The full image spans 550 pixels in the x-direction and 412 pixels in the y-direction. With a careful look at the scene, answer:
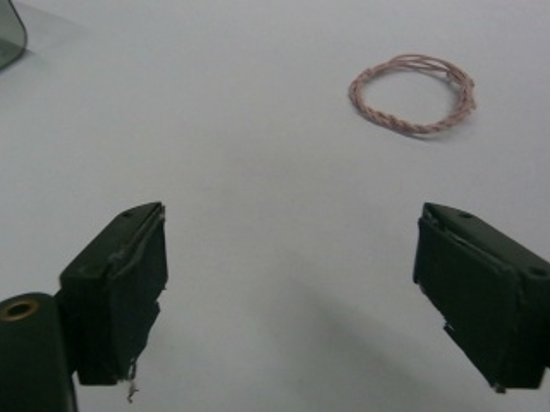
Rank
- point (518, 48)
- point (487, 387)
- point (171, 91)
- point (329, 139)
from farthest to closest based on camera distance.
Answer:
point (518, 48) → point (171, 91) → point (329, 139) → point (487, 387)

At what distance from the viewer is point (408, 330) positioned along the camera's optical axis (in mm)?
134

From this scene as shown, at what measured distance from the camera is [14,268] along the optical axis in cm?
14.4

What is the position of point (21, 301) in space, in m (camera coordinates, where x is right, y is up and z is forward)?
(-0.046, -0.017, 0.065)

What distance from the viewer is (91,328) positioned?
0.212 ft

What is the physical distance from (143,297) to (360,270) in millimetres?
92

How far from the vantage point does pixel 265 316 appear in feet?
0.446

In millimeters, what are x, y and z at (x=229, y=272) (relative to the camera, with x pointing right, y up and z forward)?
(-18, -26, 146)

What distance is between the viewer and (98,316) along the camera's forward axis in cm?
6.4

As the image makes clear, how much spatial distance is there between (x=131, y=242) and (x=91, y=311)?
0.016 m

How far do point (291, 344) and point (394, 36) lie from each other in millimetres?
198

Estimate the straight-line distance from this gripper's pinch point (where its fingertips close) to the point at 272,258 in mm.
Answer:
39

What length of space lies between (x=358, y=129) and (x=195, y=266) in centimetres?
10.4

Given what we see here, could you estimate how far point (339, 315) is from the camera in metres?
0.137

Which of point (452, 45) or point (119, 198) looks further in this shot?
point (452, 45)

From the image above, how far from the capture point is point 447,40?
9.15 inches

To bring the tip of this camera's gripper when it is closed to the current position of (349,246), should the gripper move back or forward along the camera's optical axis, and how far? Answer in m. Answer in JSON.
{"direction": "forward", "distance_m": 0.039}

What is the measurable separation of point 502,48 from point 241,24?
160mm

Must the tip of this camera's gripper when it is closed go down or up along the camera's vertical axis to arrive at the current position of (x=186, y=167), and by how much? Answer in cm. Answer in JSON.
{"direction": "up", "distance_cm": 2.5}

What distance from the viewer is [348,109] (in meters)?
0.196

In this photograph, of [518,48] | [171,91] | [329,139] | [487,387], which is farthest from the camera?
[518,48]

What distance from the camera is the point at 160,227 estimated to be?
0.091m

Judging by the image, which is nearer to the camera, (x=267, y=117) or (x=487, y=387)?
(x=487, y=387)

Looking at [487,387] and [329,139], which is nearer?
[487,387]

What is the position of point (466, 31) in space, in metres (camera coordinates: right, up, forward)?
(0.120, 0.110, 0.238)

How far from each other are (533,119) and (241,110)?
14.8 cm

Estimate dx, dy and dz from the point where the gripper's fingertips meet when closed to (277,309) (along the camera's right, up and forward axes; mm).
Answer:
(-3, -32, 25)
